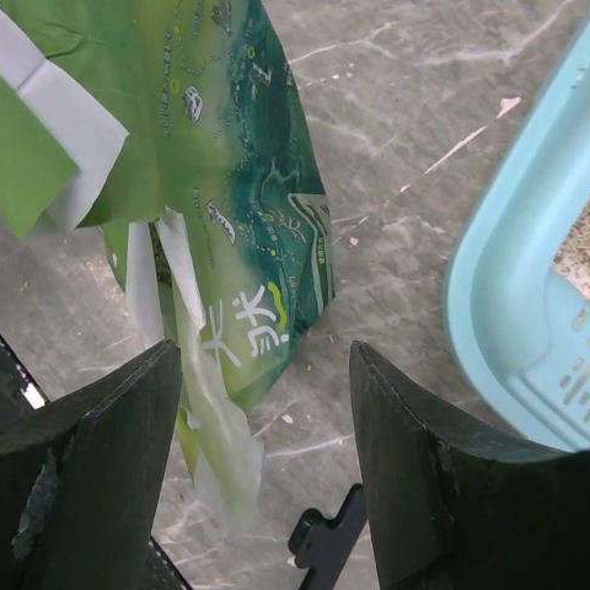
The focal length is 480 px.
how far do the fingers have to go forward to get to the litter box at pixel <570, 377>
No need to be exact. 2 inches.
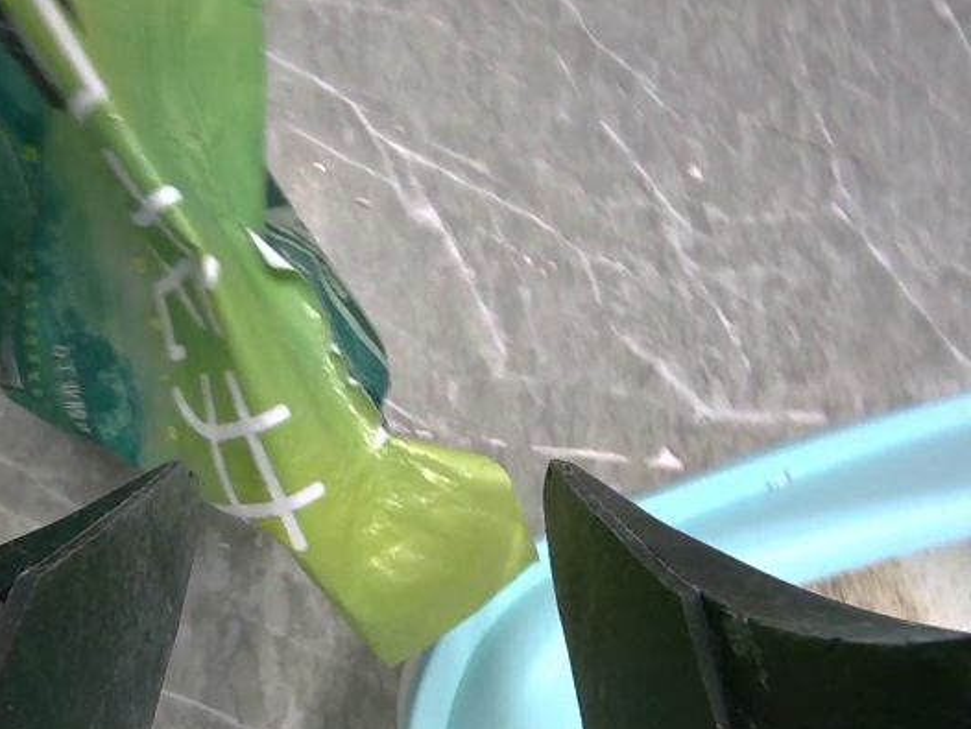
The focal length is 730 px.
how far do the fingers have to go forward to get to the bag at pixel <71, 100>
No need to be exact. 2 inches.
